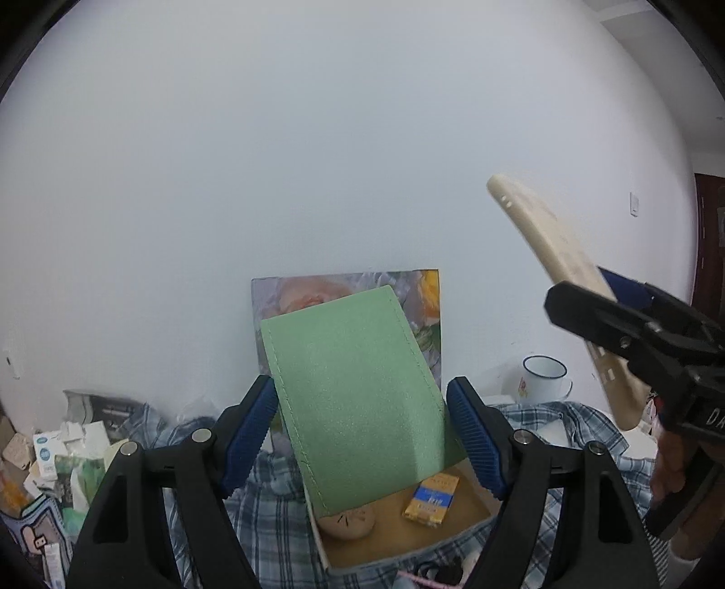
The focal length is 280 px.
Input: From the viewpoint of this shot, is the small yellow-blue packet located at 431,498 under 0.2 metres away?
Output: No.
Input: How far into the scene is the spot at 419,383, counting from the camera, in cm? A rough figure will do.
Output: The depth is 11 centimetres.
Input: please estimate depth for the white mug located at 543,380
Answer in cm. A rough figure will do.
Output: That's 45 centimetres.
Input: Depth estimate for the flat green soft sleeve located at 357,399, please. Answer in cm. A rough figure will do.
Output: Depth: 11 centimetres.
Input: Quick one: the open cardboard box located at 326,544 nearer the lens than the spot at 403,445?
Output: No.
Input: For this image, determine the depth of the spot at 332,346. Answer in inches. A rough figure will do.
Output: Around 5 inches.
